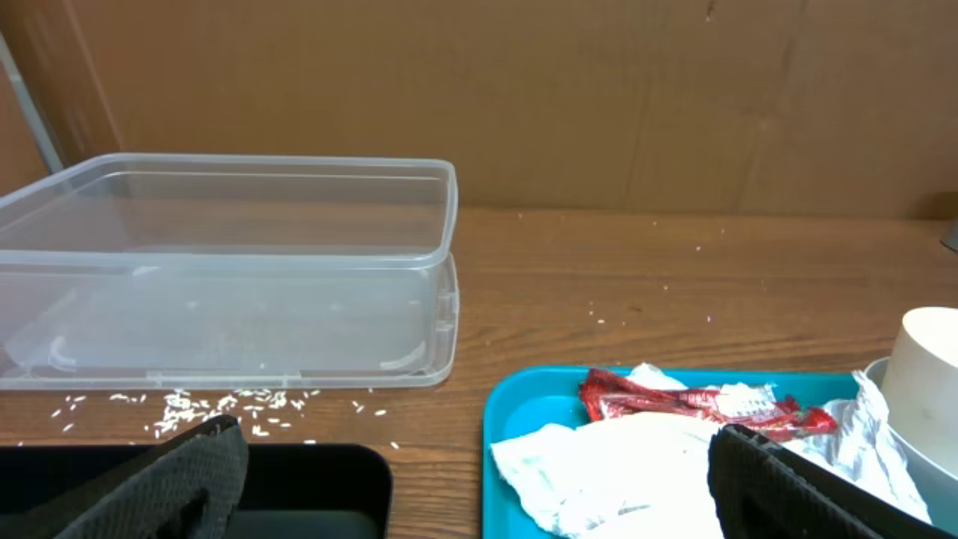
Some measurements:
- approach-axis distance from the gripper tips to the small bowl seen at (930,479): 99 millimeters
- jaw tips to the white cup seen at (919,387) forward along the gripper's axis: 127 millimeters
- TCP aim correction toward the small bowl seen at (930,479): right by 223 millimeters, down by 126 millimeters
